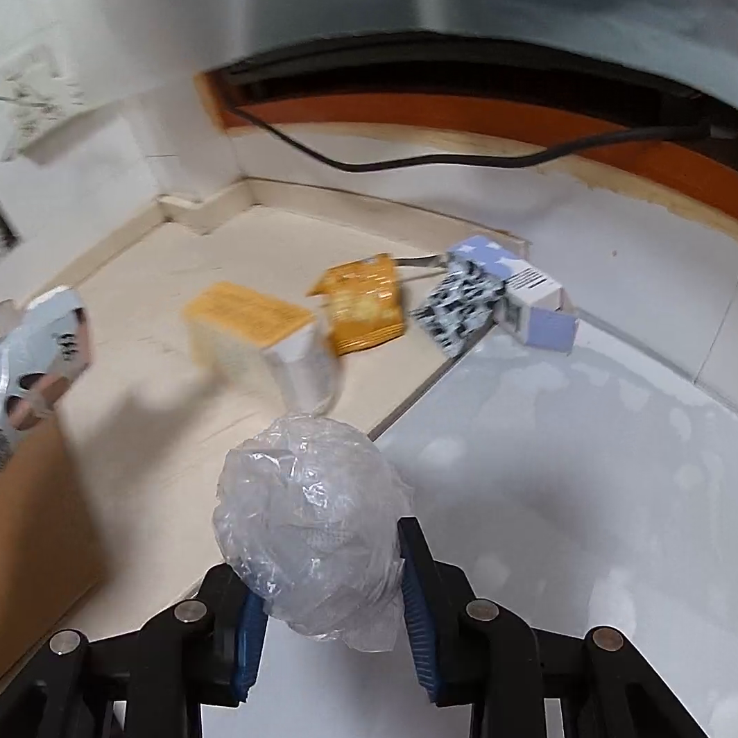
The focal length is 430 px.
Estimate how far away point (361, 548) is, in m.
0.093
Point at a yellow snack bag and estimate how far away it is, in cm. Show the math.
Position in the image: (362, 290)
Endpoints: (346, 264), (370, 347)
Size in the image = √((370 - 346)² + (347 - 264)²) = 86 px
Actual size ≈ 6.1 cm
Distance from the camera = focal length × actual size / size in the image = 430 × 6.1 / 86 = 30.5 cm
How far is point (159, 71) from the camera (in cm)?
28.0
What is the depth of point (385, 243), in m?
0.384
